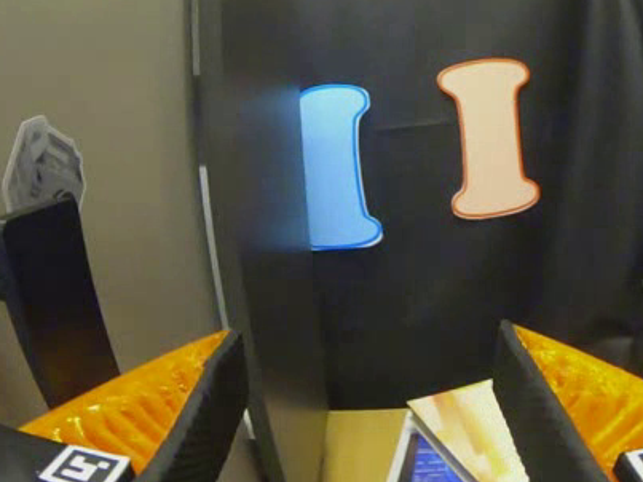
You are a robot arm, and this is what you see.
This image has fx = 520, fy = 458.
Comparing the point at x=562, y=481 and the point at x=621, y=217, the more distant object is the point at x=621, y=217.
The point at x=393, y=214 appears at a camera distance of 32 inches.
The z-distance from the camera to the point at x=516, y=34 is 29 inches.
By my estimate, the point at x=388, y=291 is 34 inches from the camera.
The point at x=461, y=58 sits 29 inches from the camera.
The point at x=326, y=280 is at a depth of 33 inches.
The straight-line distance between the point at x=516, y=34 and the point at x=388, y=291 is 21 inches.
The distance from the point at x=461, y=58 to the point at x=621, y=217 is 17 inches.
